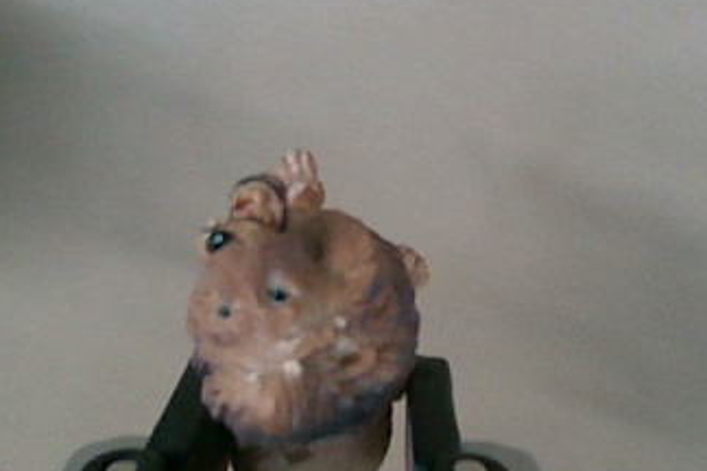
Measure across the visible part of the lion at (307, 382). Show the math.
True size: about 3.0 cm
Endpoints: (193, 359), (394, 400)
Apparent size = sqrt((394 - 193)^2 + (400 - 359)^2) = 205 px
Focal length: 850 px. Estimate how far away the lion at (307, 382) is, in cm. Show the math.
Distance = focal length * true size / apparent size = 850 * 3.0 / 205 = 12.4 cm
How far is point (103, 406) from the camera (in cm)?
35.0
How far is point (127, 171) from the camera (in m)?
0.333
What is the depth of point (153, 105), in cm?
32.7
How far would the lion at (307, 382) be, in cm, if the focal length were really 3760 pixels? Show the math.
Distance = focal length * true size / apparent size = 3760 * 3.0 / 205 = 55.0 cm
